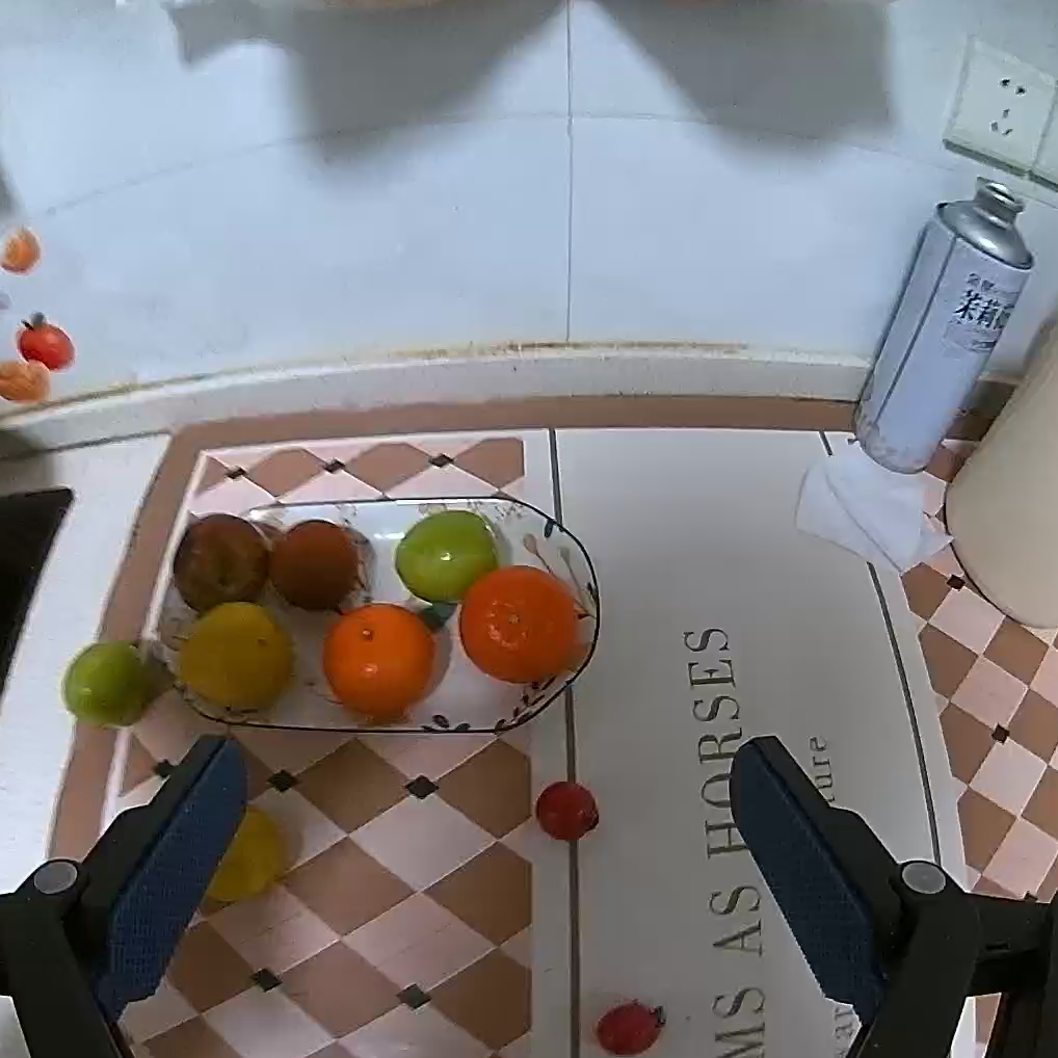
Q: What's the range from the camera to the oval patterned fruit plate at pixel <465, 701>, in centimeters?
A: 35.6 centimeters.
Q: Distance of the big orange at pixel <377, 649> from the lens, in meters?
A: 0.328 meters.
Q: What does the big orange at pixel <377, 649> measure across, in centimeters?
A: 6.1 centimeters.
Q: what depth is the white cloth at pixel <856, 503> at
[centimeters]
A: 40.9 centimeters.
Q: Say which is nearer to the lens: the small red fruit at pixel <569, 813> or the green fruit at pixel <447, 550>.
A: The small red fruit.
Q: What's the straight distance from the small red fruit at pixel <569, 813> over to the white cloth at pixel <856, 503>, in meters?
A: 0.301 meters.
